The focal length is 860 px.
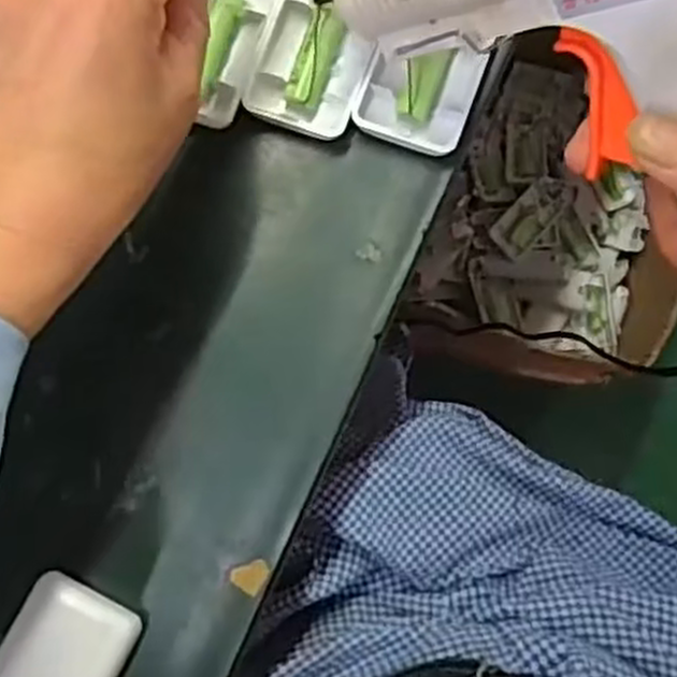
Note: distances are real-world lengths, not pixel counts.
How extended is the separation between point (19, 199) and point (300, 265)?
0.14m

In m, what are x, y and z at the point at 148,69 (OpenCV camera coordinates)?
(-0.057, -0.080, 0.250)

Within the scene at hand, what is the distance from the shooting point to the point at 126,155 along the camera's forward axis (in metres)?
0.25

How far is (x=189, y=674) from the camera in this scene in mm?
345

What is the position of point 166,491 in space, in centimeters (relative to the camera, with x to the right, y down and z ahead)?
(-7.0, 6.1, 35.4)

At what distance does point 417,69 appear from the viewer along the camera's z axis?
0.35 m

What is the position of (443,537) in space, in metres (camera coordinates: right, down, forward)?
(0.054, 0.101, 0.450)

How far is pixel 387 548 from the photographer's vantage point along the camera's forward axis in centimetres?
44.4

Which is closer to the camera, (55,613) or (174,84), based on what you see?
(174,84)

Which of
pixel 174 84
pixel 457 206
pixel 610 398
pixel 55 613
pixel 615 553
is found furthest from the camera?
pixel 610 398

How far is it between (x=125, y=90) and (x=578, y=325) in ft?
2.49

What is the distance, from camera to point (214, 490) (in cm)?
35.2

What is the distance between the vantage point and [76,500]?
35.7 cm

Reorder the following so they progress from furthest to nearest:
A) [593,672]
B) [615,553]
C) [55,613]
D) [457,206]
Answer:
[457,206] > [615,553] > [593,672] > [55,613]

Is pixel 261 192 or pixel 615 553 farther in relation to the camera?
pixel 615 553

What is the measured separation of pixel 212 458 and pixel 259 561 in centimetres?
4.4

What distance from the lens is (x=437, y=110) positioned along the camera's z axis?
13.98 inches

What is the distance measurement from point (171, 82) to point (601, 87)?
0.464 ft

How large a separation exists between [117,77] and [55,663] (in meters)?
0.22

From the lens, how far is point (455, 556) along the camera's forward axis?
447mm

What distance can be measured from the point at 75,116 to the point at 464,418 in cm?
30.6

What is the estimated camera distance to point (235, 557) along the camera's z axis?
349 mm
